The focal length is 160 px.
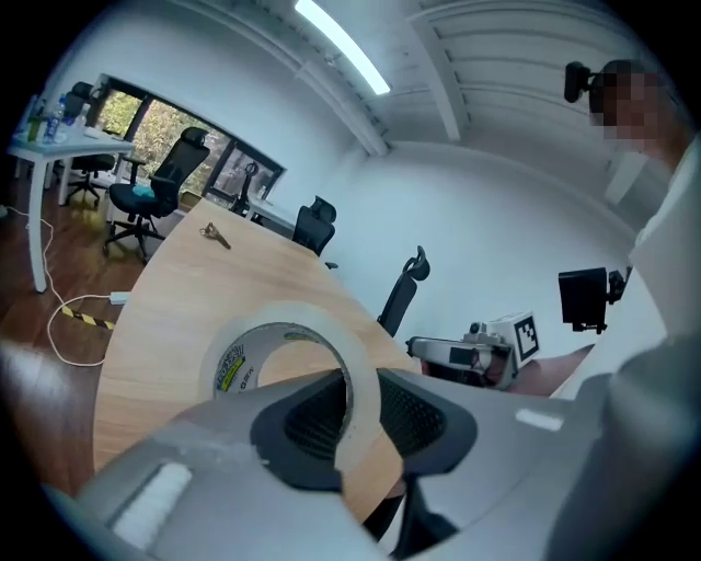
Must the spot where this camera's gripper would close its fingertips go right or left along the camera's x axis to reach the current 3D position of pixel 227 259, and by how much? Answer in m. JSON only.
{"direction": "left", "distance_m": 0.360}

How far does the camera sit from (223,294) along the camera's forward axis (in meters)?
0.289

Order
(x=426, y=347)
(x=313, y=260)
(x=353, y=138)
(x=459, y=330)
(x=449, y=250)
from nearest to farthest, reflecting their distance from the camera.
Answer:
(x=426, y=347) → (x=313, y=260) → (x=459, y=330) → (x=449, y=250) → (x=353, y=138)

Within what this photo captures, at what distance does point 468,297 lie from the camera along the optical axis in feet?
3.852

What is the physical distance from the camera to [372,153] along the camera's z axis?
2.194 m

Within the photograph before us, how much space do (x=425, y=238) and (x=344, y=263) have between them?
968 millimetres

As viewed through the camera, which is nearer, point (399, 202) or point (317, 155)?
point (399, 202)

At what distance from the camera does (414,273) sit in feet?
3.030

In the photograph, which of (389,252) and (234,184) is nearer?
(389,252)

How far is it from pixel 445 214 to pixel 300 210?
144.0cm

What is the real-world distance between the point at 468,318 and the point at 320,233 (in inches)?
57.98

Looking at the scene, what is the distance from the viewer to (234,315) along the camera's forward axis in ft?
0.888

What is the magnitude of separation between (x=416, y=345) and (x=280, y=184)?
2.973 m

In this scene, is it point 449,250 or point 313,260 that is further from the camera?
point 449,250

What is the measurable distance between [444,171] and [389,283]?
4.670 feet

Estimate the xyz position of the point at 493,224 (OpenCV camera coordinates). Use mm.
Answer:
(1211, -534, 1144)

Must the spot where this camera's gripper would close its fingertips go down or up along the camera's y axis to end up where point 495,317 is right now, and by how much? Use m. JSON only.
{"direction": "down", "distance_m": 0.189}

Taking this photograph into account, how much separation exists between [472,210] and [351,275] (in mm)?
1419

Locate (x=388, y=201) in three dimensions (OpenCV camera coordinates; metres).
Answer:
(0.409, -1.015, 1.845)

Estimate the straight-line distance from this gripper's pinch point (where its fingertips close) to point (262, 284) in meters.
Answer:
0.408

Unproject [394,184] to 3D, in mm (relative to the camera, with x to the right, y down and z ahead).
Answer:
(505, -1256, 1848)

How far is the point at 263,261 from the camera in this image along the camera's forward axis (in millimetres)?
534

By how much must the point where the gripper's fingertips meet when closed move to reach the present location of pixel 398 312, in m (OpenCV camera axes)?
(0.262, 0.117, 0.881)

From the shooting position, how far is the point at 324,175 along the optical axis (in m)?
2.464

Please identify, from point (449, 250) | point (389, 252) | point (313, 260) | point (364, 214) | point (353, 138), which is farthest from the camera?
point (353, 138)

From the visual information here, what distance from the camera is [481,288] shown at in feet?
3.694

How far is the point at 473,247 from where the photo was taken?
122.0 centimetres
